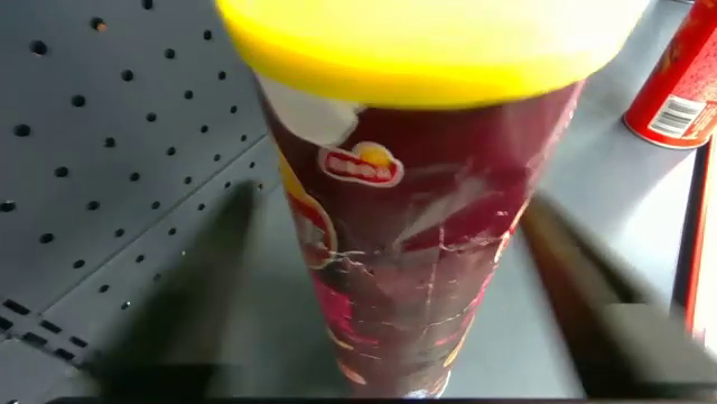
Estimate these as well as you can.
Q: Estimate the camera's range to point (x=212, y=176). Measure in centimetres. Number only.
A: 25.8
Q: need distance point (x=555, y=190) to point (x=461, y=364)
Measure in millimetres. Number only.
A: 168
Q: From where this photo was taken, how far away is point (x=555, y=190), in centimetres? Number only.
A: 29.9
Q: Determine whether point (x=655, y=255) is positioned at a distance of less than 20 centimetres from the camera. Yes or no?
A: No
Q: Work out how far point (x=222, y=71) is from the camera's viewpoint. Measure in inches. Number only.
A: 8.7
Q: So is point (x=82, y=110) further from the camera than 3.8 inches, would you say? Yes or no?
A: Yes
